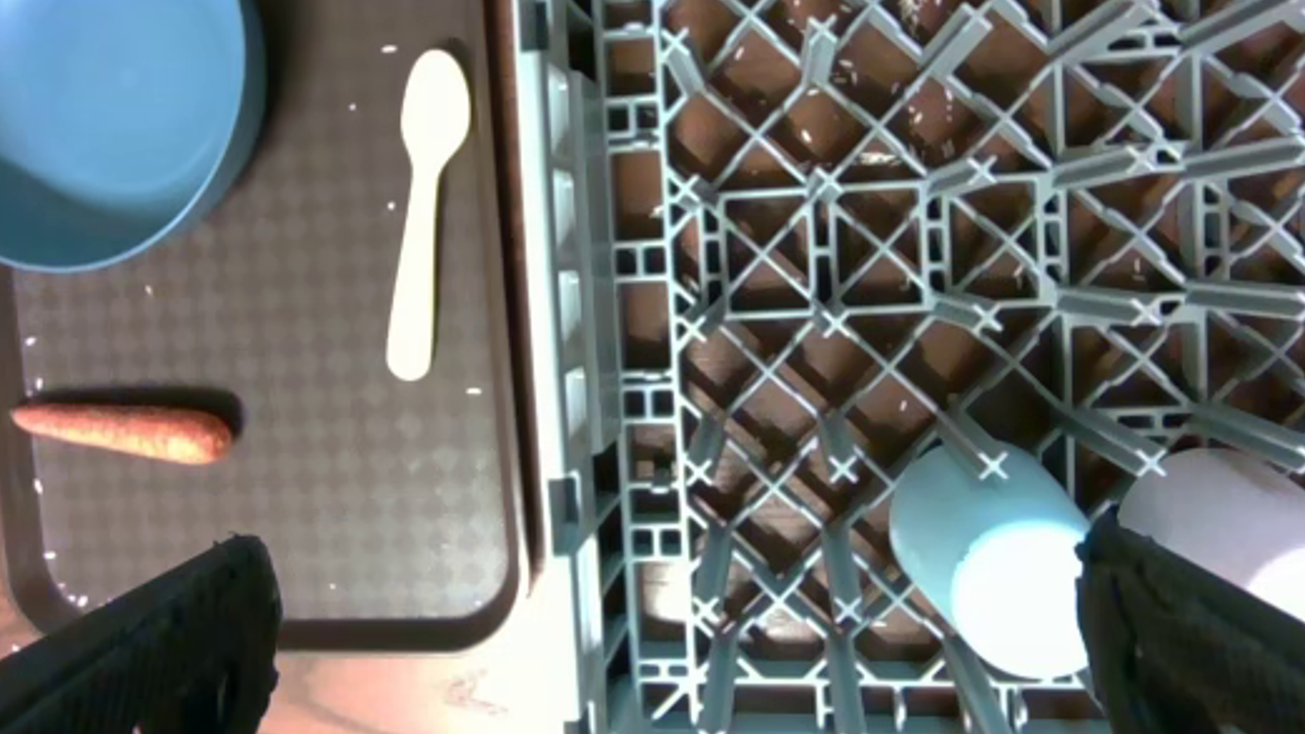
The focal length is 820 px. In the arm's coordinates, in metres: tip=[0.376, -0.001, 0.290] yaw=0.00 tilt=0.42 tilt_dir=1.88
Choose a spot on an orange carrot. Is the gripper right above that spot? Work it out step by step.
Orange carrot: pixel (171, 434)
Where the gripper would land: (747, 360)
Offset right in the image ≈ -0.290 m
Offset up in the image ≈ -0.043 m
Image right, in the arm's axes = (cos(yaw), sin(yaw)) = (cos(0.00), sin(0.00)) = (1.000, 0.000)
Image up, in the arm's axes = (-sin(yaw), cos(yaw)) = (0.000, 1.000)
Move = offset right × image right + offset up × image up = -0.290 × (1.000, 0.000) + (-0.043) × (0.000, 1.000) = (-0.290, -0.043) m
Target = tip + move = (0.376, -0.001) + (-0.290, -0.043) = (0.086, -0.044) m
Distance to move = √((-0.290)² + (-0.043)²) = 0.293 m
Lined up (within 0.02 m)? 0.293 ≥ 0.02, so no
